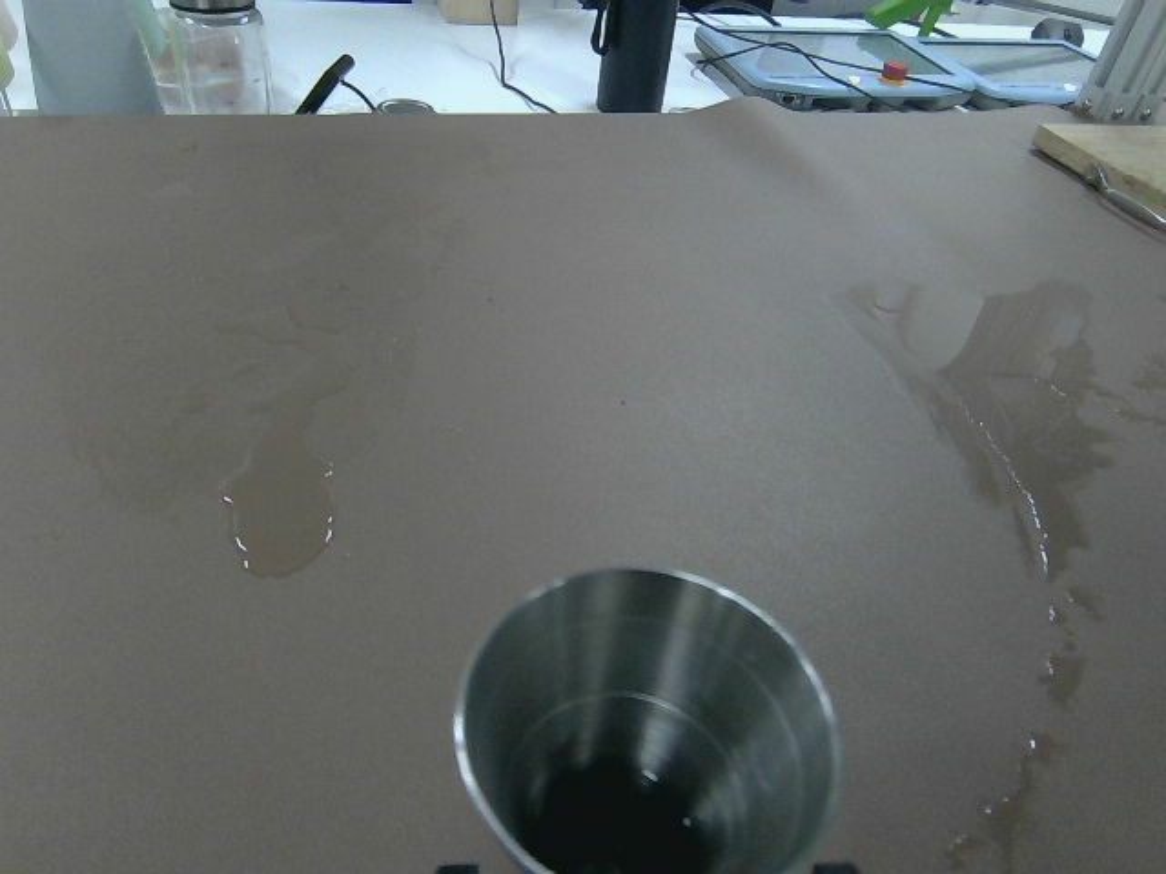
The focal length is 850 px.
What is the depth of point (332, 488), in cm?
29.1
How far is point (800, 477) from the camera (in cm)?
32.2
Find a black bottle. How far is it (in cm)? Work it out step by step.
Pixel: (633, 28)
Endpoints: (602, 56), (669, 56)
Span in the image = 669 - 602 = 67 px
Physical span: about 6.8 cm
Depth = focal length * physical span / span in the image = 850 * 6.8 / 67 = 86.3 cm
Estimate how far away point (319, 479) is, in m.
0.293
